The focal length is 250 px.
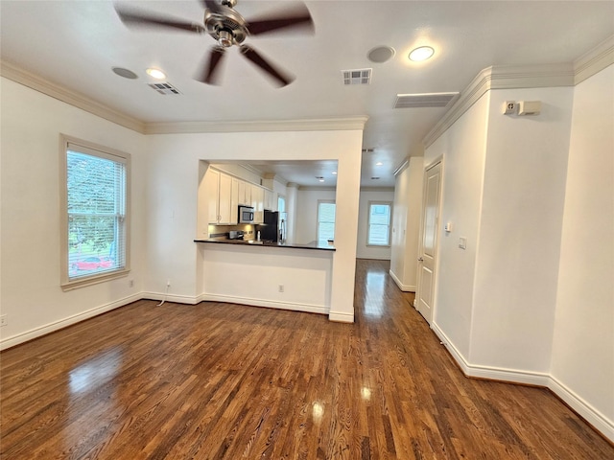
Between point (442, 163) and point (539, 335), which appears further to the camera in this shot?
point (442, 163)

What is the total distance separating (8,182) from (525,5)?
4445 millimetres

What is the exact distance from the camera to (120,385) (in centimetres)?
203

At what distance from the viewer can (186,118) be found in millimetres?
3590

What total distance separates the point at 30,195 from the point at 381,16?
3.65 meters

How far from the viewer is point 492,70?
2.14 meters

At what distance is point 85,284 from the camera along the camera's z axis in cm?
318

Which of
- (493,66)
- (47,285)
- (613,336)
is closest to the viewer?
(613,336)

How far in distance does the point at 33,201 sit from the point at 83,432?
238 cm

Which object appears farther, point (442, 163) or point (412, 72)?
point (442, 163)

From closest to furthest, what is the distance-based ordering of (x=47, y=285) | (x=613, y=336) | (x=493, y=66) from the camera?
(x=613, y=336), (x=493, y=66), (x=47, y=285)

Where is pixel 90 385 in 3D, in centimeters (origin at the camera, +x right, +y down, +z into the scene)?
(-175, 126, 202)

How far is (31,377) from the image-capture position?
6.84ft

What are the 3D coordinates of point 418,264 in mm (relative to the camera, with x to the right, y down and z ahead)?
(1836, 575, 4102)

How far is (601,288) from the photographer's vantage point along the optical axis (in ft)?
5.90

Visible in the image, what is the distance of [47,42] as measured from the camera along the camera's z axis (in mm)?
2074

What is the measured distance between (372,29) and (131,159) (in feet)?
12.0

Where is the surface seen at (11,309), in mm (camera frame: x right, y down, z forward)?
(-2963, 792, 2500)

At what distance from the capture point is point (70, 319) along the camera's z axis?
3.02 m

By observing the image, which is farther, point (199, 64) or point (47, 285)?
point (47, 285)

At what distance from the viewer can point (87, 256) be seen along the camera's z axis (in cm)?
323

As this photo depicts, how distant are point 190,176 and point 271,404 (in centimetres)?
326

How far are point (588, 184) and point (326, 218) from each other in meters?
8.07
